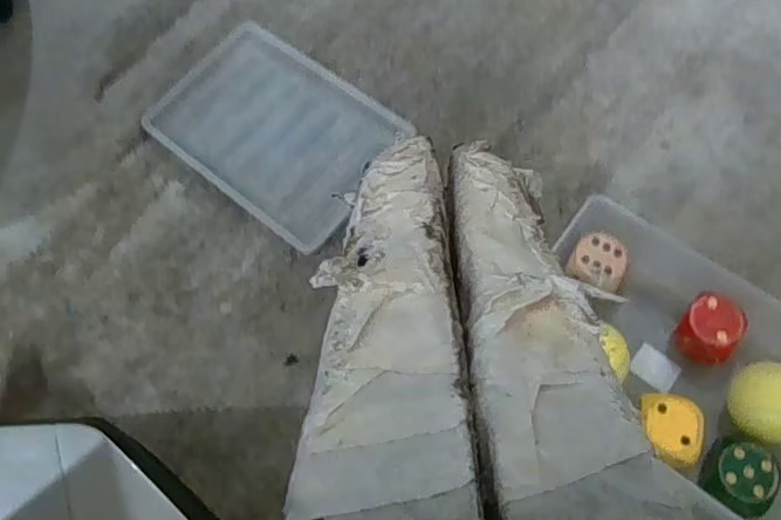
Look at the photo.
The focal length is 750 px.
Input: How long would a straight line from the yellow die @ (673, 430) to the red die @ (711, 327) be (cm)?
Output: About 9.8 centimeters.
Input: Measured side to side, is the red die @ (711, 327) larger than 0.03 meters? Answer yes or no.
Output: Yes.
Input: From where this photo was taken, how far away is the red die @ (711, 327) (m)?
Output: About 0.644 meters.
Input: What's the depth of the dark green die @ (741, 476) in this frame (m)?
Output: About 0.593 meters.
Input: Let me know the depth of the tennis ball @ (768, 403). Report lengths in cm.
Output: About 61.0 centimeters.
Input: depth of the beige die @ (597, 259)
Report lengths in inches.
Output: About 26.9 inches.
